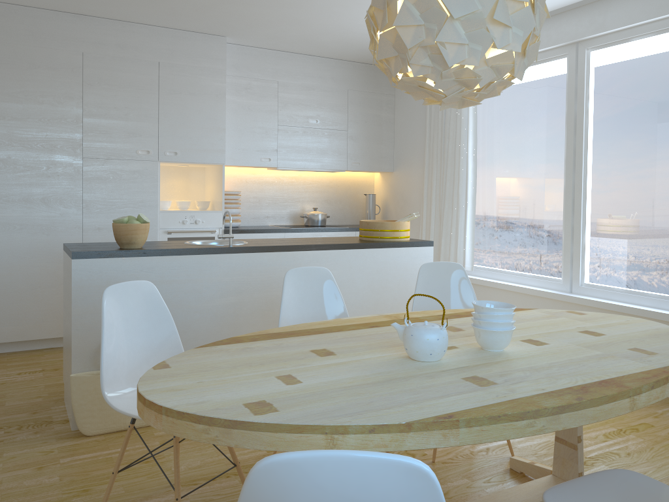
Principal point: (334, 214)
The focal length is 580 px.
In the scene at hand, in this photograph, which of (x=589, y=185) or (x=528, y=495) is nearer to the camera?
(x=528, y=495)

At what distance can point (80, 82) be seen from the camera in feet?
15.3

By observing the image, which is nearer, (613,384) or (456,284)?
(613,384)

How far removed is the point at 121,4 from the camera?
440 centimetres

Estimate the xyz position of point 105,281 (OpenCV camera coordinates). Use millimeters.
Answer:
(-1236, 361, 3120)

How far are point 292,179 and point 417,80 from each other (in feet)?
14.2

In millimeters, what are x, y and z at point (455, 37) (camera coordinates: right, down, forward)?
(386, -563, 1841)

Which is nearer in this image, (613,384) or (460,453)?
(613,384)

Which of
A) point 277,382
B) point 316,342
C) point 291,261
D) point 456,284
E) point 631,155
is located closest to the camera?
point 277,382

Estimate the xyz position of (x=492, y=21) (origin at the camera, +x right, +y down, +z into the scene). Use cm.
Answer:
(50, -61, 183)

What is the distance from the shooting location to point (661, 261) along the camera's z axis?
152 inches

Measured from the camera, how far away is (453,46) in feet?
6.09

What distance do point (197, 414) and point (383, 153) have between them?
5.17 metres

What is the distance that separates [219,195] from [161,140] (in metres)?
0.73

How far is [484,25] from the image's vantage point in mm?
1824

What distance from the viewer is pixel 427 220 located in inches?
228

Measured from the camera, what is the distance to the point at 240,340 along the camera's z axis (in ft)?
6.91

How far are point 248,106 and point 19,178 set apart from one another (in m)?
2.10

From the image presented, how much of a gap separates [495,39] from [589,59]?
292cm

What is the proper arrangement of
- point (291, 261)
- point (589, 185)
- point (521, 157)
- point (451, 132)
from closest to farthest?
point (291, 261) < point (589, 185) < point (521, 157) < point (451, 132)

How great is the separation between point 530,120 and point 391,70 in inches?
124

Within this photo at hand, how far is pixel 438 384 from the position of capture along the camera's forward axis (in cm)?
164

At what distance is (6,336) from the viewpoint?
4.48 meters
